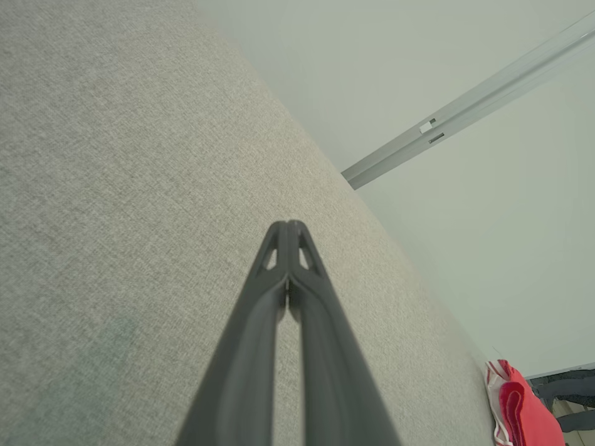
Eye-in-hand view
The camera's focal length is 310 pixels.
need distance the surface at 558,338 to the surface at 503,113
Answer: approx. 0.826 m
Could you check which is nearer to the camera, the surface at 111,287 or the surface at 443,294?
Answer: the surface at 111,287
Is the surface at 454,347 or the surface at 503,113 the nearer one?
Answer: the surface at 454,347
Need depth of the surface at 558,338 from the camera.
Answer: approx. 1.019 m
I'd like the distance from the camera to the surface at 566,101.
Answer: approx. 0.617 m
